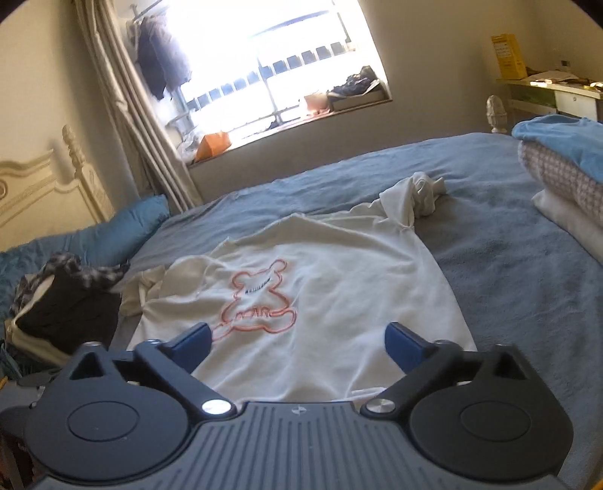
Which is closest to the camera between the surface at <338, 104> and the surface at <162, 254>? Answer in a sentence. It's the surface at <162, 254>.
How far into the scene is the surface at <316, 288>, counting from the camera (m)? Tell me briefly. Around 0.40 m.
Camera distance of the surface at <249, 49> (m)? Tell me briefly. Close to 1.92 m.
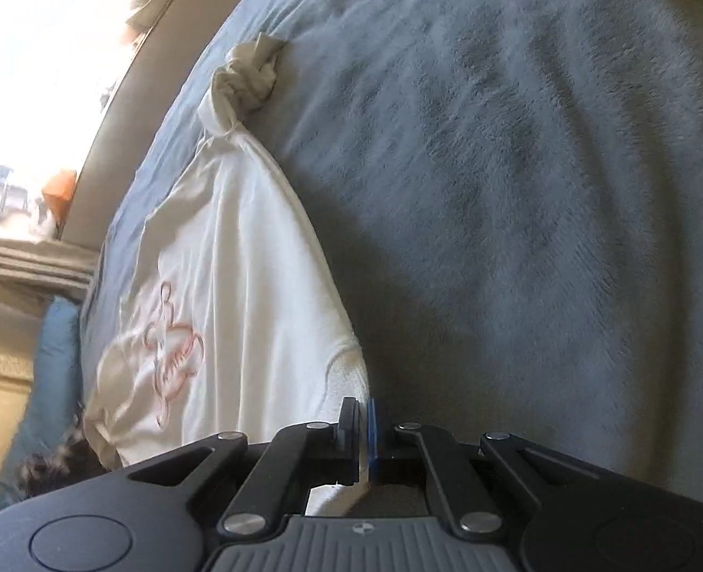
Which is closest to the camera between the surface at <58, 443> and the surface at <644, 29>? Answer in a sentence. It's the surface at <644, 29>.
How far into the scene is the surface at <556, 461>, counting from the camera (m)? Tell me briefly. Around 0.07 m.
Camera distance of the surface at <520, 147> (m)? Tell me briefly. Close to 0.20 m.
